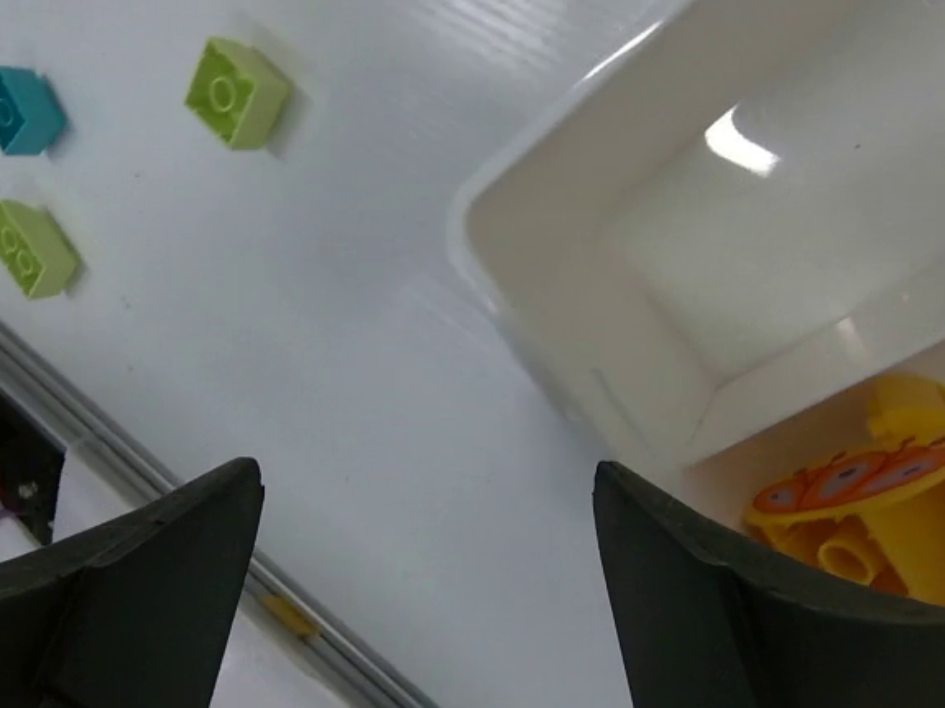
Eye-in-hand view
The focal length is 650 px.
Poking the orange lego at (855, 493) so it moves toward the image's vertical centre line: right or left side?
right
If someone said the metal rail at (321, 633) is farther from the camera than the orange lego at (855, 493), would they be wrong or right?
right
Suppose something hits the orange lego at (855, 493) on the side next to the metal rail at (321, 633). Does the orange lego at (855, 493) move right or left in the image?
right
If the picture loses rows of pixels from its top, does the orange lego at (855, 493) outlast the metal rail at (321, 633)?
no
